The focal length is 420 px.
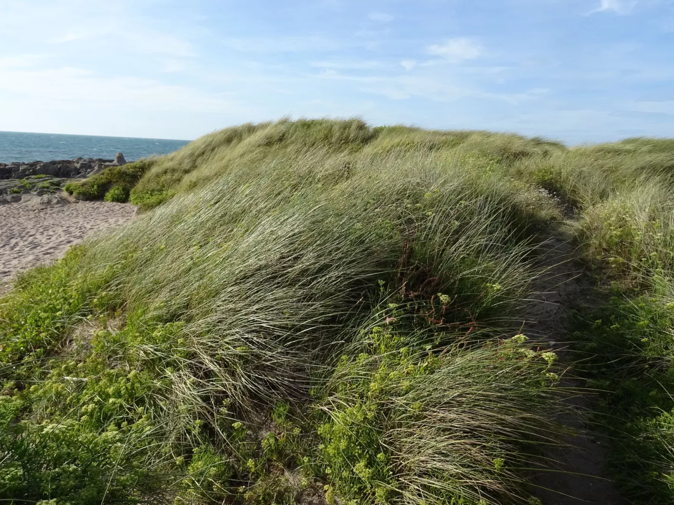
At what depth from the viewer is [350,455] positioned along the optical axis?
257cm

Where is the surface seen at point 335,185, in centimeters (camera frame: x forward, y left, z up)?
(569, 3, 91)

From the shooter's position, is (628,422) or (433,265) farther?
(433,265)

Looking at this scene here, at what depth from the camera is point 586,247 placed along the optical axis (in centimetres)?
573

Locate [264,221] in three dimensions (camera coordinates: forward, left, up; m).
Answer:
(4.38, 0.77, 0.33)

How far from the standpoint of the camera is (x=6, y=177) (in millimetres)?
17665

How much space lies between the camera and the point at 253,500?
8.38ft

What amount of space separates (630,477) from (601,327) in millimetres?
1567

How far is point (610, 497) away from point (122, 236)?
217 inches

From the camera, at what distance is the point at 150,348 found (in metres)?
3.20

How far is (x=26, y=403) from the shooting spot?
2.81 metres

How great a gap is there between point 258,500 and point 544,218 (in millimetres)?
5514

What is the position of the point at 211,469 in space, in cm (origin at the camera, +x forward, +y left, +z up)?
(252, 76, -132)

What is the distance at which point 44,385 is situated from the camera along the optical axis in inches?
120

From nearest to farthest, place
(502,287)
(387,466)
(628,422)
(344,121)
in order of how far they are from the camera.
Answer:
(387,466) → (628,422) → (502,287) → (344,121)

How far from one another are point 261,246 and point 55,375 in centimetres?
192

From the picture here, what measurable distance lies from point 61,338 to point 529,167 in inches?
334

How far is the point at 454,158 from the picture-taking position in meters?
7.60

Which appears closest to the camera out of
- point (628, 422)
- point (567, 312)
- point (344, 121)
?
point (628, 422)

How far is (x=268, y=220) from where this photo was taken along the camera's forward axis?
4.35m

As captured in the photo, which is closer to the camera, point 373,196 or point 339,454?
point 339,454

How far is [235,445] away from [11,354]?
2335mm

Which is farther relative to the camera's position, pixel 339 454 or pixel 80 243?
pixel 80 243
